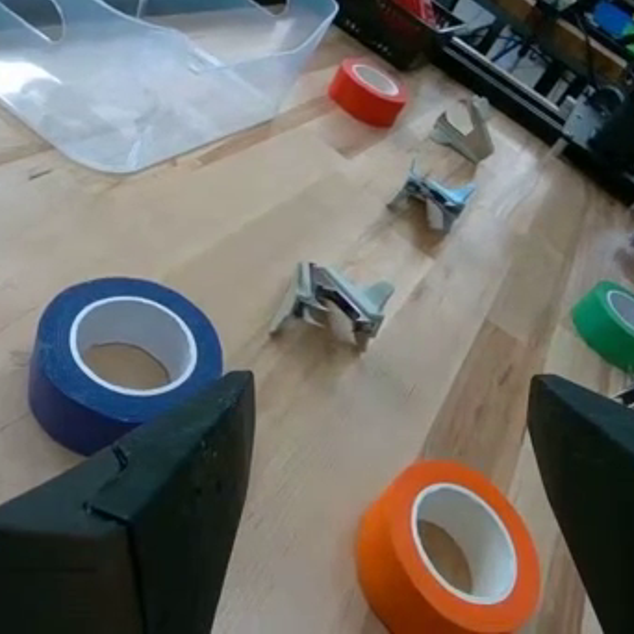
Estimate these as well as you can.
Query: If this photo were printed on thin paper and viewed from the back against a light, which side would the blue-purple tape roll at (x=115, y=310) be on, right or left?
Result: right
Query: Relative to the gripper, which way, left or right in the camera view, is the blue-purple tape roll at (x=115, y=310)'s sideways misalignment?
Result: left
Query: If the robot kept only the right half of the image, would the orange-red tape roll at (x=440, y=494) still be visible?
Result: yes
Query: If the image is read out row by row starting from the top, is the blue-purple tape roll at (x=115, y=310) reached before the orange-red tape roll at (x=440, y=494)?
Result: yes
